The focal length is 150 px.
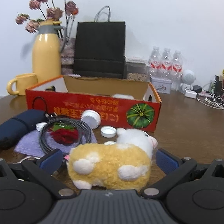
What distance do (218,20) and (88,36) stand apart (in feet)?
2.588

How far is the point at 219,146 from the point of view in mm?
265

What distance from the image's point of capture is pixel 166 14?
0.631 m

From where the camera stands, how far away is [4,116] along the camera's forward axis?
1.086ft

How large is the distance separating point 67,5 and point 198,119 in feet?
2.339

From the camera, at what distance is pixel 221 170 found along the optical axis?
67mm

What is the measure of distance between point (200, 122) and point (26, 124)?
45.8 cm

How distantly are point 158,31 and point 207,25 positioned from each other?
1.061 feet

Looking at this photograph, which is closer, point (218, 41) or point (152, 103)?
point (152, 103)

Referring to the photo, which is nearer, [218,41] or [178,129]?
[178,129]

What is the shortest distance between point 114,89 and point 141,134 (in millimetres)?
326

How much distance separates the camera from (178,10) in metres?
0.608

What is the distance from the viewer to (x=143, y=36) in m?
0.703

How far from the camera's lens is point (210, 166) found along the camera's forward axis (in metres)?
0.071

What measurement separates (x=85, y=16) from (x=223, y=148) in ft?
2.840

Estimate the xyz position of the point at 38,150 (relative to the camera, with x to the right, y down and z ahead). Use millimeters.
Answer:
(-115, 60, 204)

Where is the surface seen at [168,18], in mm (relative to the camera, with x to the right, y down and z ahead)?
(314, -515, 640)

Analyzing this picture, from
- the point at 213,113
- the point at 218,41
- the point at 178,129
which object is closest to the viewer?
the point at 178,129

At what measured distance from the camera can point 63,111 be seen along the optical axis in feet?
1.061

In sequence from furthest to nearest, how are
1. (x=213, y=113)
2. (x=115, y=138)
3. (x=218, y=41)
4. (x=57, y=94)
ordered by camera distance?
(x=218, y=41) → (x=213, y=113) → (x=57, y=94) → (x=115, y=138)

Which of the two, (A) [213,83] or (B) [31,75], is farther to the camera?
(A) [213,83]

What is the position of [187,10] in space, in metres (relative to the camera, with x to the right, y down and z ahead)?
(0.433, -0.576, 0.598)

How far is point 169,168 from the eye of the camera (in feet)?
0.333
